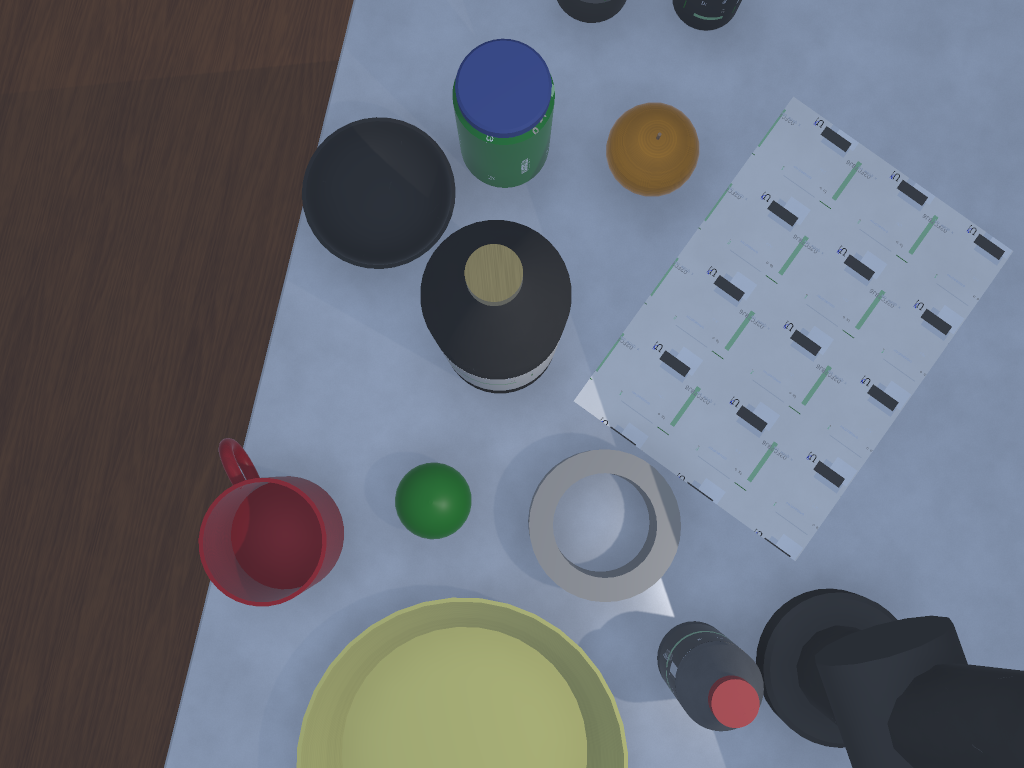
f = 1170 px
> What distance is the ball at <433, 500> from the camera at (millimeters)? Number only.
841
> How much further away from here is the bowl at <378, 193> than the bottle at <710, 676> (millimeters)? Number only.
158
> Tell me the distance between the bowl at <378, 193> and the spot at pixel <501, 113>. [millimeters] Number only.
176
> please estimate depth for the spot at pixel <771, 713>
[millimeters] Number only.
888
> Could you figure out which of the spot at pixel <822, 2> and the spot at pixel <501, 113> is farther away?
spot at pixel <822, 2>
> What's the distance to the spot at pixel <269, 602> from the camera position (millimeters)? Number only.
809
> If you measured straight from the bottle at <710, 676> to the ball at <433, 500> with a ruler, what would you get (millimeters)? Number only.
230
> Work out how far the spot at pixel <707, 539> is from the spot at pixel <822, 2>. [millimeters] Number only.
434
